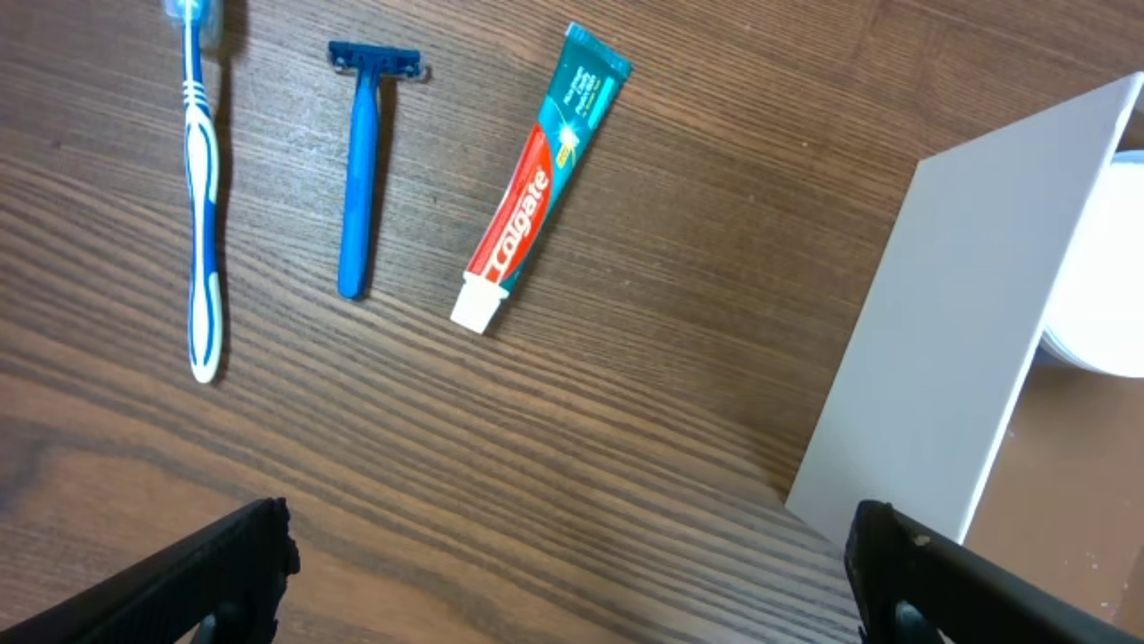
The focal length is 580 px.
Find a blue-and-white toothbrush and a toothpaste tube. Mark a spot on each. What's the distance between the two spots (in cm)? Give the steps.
Blue-and-white toothbrush: pixel (201, 151), depth ~ 24.9 cm
Toothpaste tube: pixel (594, 70), depth ~ 26.2 cm
Offset in the image plane ~ 17.5 cm
Depth offset = 26.2 - 24.9 = 1.3 cm
Straight-line distance = sqrt(offset in the image plane**2 + depth offset**2) = sqrt(17.5**2 + 1.3**2) = 17.5 cm
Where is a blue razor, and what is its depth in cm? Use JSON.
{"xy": [379, 61], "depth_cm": 25.5}
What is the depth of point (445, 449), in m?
0.27
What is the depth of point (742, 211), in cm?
27.7
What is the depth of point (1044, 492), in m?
0.29
